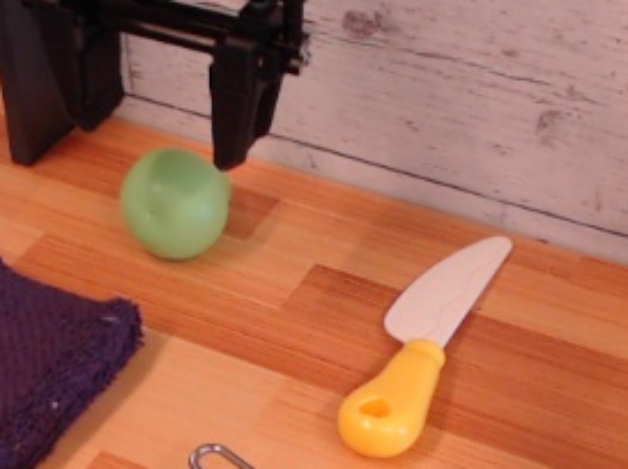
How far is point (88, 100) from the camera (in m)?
0.482
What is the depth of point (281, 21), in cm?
43.6
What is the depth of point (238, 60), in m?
0.438
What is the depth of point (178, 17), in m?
0.451
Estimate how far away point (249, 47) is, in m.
0.434
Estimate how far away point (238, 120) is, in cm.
45.4
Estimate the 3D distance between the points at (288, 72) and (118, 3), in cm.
6.2
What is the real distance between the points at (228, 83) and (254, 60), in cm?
1.3
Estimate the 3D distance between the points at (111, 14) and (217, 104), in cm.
4.7
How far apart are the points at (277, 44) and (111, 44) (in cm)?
7.5
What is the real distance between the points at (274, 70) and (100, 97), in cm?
7.5
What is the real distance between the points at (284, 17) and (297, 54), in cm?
1.2
